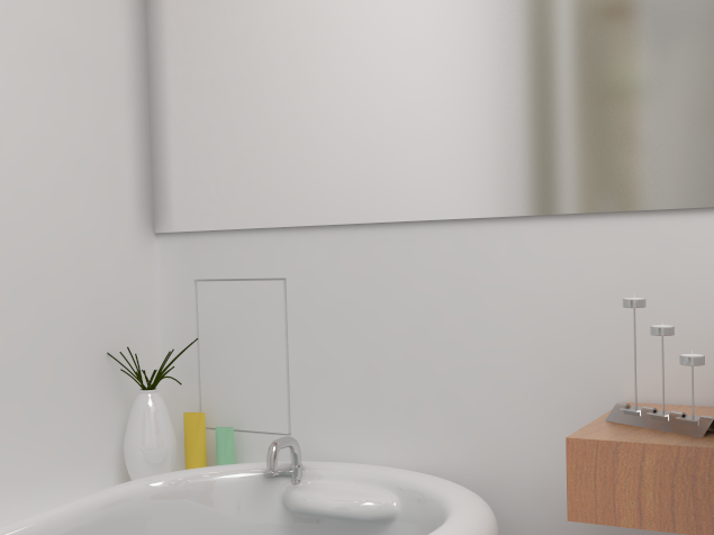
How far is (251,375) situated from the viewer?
2.14 m

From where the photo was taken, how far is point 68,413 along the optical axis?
1.99 meters

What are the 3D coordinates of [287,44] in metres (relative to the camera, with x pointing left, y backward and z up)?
(0.14, -2.07, 0.46)

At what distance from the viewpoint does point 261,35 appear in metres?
2.09

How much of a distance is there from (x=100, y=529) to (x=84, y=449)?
342mm

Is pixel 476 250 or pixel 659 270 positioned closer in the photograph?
pixel 659 270

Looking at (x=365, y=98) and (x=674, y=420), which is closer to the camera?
(x=674, y=420)

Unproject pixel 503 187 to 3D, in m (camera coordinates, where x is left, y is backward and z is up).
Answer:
(-0.27, -1.86, 0.15)

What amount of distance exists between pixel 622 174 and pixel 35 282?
1115mm

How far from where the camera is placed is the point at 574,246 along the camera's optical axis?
1.81m

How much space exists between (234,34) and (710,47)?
3.14 feet

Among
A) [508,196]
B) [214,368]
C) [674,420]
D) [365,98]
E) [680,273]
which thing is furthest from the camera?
[214,368]

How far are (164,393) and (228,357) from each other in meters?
0.20

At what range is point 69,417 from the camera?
6.53 ft

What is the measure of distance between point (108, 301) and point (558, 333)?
0.94 metres

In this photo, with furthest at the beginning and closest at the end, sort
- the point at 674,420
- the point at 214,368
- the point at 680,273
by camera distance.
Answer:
the point at 214,368
the point at 680,273
the point at 674,420

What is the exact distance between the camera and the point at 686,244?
1.72 meters

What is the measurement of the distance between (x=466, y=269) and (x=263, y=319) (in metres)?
0.47

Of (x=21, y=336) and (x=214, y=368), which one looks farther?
(x=214, y=368)

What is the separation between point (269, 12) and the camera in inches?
82.0

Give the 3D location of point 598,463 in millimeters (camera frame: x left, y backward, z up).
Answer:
(-344, -1437, -280)

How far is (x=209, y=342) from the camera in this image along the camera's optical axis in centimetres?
219

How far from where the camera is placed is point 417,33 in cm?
193
